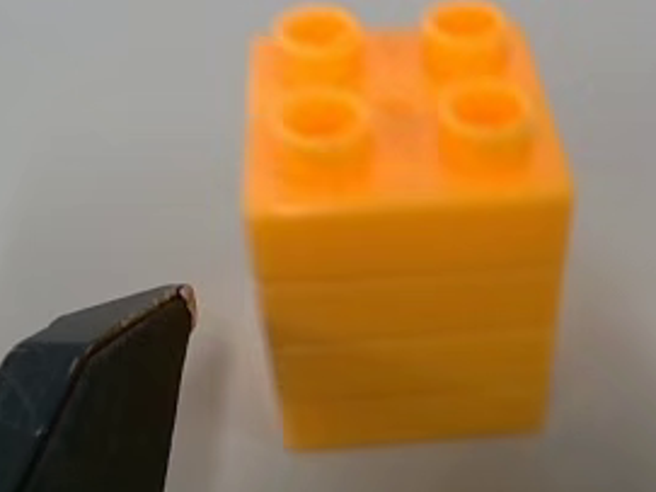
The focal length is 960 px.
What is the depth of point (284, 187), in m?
0.094
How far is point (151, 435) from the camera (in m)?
0.090
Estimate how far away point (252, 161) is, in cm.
9.7
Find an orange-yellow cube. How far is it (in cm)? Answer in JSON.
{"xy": [403, 224], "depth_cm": 9.3}
